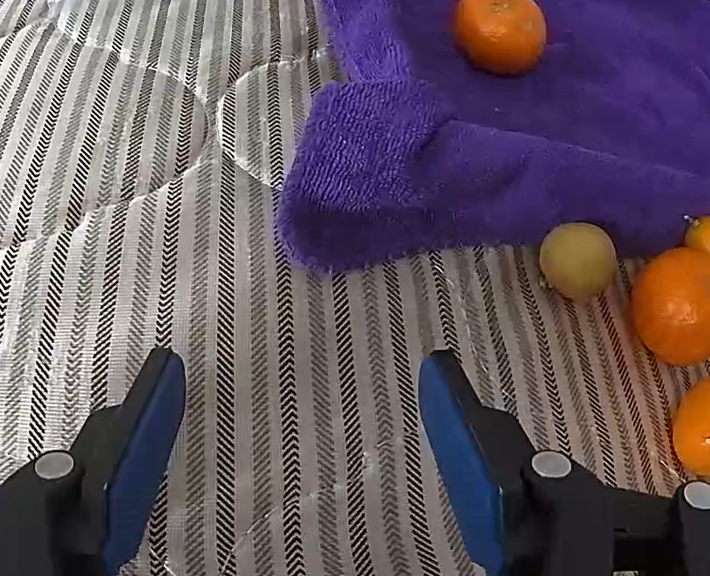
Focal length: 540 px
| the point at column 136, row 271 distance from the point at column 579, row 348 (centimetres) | 14 |
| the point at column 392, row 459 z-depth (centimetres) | 13 |
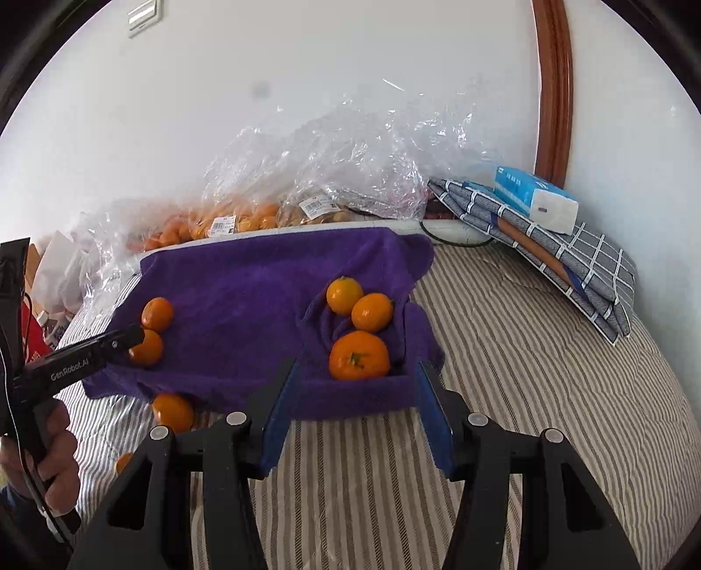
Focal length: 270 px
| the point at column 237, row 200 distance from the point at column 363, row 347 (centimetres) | 36 |
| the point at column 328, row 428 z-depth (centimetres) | 17 |
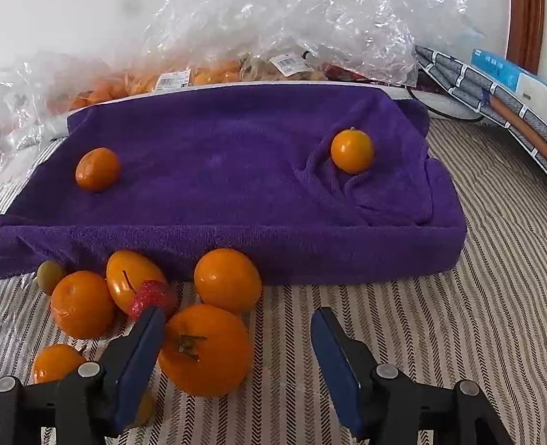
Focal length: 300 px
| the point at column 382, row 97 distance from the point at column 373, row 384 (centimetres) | 27 |
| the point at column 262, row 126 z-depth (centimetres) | 27 |
